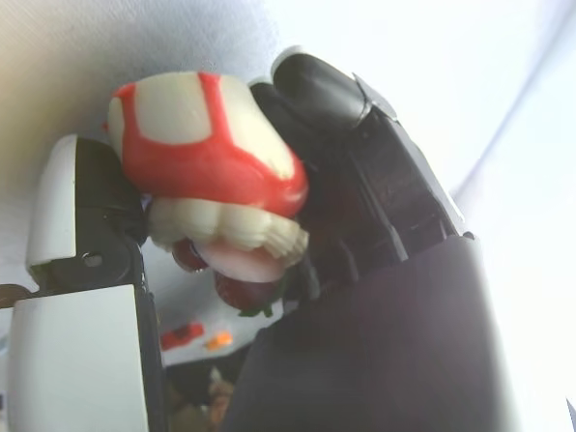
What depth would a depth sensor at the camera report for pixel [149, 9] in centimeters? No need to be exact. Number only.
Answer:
10
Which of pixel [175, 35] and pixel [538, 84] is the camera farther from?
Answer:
pixel [538, 84]
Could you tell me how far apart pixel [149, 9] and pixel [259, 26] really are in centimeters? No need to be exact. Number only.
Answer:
4
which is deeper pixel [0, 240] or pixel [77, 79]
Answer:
pixel [0, 240]
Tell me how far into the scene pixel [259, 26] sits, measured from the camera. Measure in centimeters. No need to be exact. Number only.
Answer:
12
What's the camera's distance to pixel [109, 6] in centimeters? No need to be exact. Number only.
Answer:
10
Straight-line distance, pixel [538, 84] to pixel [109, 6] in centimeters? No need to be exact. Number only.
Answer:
31
